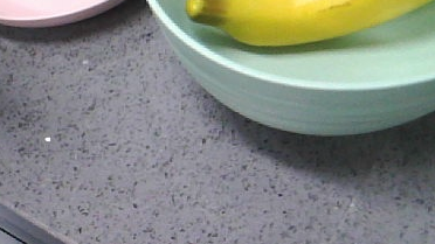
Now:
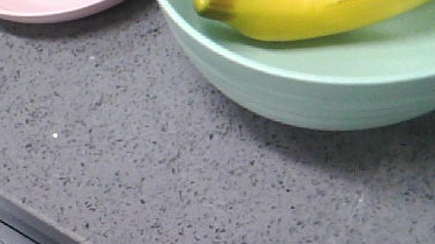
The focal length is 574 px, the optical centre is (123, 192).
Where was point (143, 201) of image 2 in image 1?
[135, 205]
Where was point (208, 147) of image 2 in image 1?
[201, 152]
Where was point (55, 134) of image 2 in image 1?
[48, 138]
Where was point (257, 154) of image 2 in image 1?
[250, 159]
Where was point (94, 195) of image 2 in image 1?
[86, 199]
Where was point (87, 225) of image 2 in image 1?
[79, 230]
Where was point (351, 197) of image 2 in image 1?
[342, 202]
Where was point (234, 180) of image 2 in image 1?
[226, 184]
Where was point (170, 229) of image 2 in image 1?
[162, 233]
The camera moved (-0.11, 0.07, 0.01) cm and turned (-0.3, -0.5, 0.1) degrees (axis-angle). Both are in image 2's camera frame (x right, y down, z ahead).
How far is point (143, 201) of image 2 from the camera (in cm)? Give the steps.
In image 1: (135, 205)
Lens distortion: small
Without the rotation = (135, 205) rotated by (0.3, 0.5, -0.1) degrees = (140, 202)
Shift in x = 140 - 143 = -3 px, too small to triangulate
Depth ≈ 32.7 cm
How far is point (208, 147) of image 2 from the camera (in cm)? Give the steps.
In image 1: (201, 152)
Lens distortion: small
Without the rotation = (201, 152) rotated by (0.3, 0.5, -0.1) degrees = (206, 149)
Shift in x = 206 - 208 = -2 px, too small to triangulate
Depth ≈ 33.4 cm
